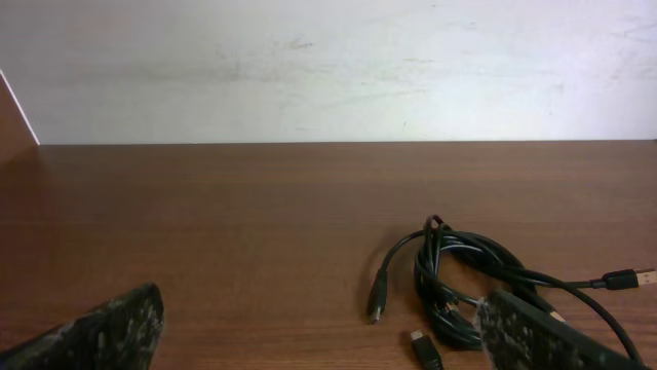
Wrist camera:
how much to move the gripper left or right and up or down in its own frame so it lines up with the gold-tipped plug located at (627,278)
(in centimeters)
28.5 centimeters right, then 14.5 centimeters down
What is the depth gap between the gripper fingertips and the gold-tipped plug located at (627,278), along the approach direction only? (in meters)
0.174 meters
